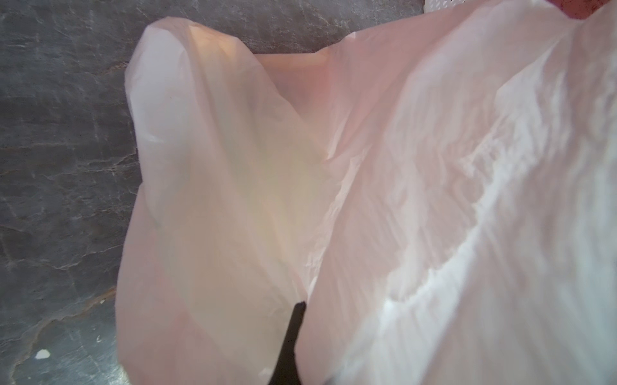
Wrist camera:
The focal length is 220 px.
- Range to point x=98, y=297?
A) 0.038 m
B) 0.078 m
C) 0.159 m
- C
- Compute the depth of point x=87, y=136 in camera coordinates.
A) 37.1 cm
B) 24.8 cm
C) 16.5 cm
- C
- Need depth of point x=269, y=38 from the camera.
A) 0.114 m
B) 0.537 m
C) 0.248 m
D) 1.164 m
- C
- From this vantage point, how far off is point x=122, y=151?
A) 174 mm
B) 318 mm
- A
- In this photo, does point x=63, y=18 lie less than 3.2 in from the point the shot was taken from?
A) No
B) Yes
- A
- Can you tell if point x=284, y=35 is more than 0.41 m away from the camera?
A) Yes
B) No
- B
